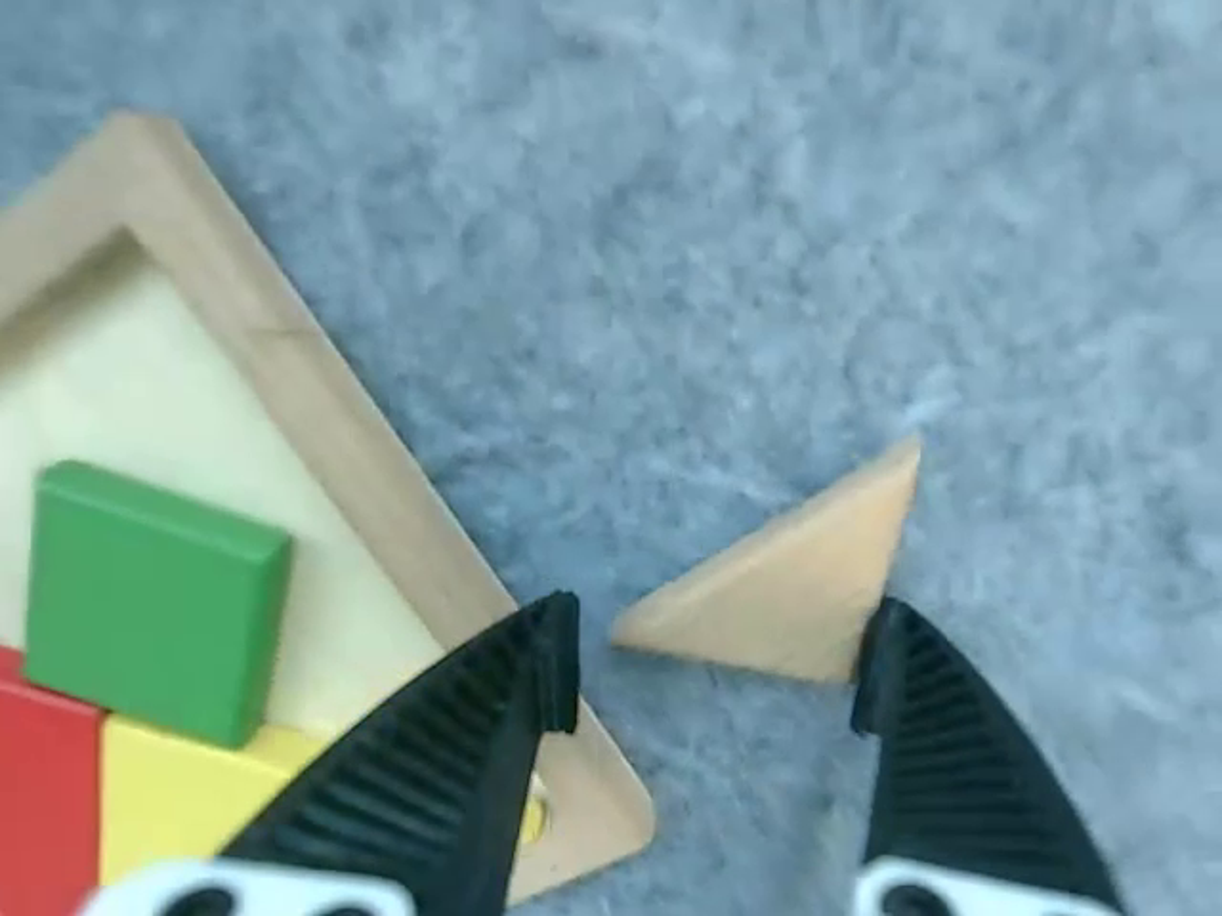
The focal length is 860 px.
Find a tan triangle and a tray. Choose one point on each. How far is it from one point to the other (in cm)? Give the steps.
Tan triangle: at (787, 573), depth: about 11.2 cm
Tray: at (268, 344), depth: about 11.1 cm
Gap in the image plane: about 7.3 cm
Depth gap = 11.2 - 11.1 = 0.1 cm
Straight-line distance = sqrt(gap in the image plane^2 + depth gap^2) = sqrt(7.3^2 + 0.1^2) = 7.3 cm
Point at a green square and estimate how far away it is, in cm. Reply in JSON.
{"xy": [149, 602], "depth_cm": 12.4}
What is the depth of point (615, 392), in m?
0.116
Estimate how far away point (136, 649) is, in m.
0.126
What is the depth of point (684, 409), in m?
0.116
